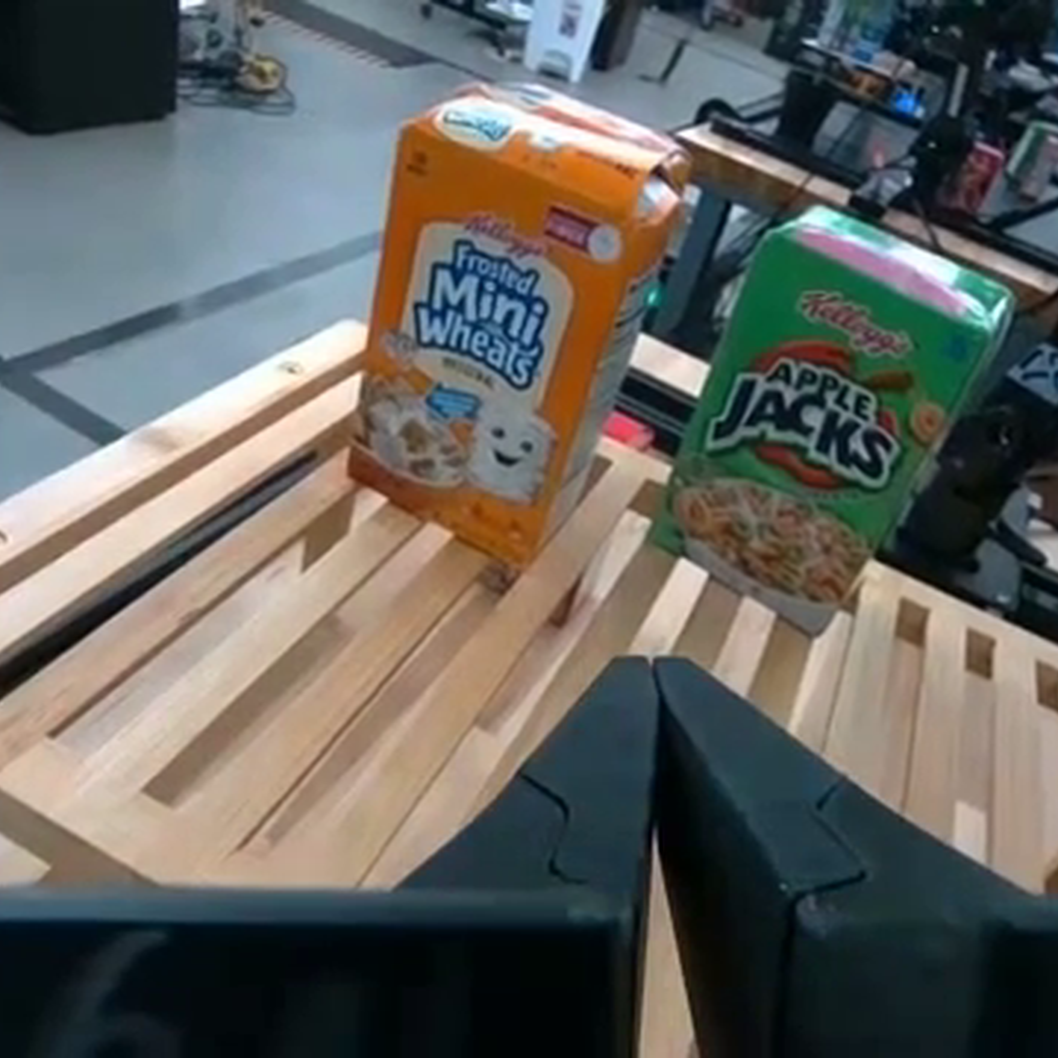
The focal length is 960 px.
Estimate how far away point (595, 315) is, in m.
0.264
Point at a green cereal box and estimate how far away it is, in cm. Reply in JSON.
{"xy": [865, 333], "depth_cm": 27.9}
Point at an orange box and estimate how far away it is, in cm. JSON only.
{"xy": [539, 201], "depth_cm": 25.6}
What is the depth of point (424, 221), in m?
0.271
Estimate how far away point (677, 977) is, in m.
0.218
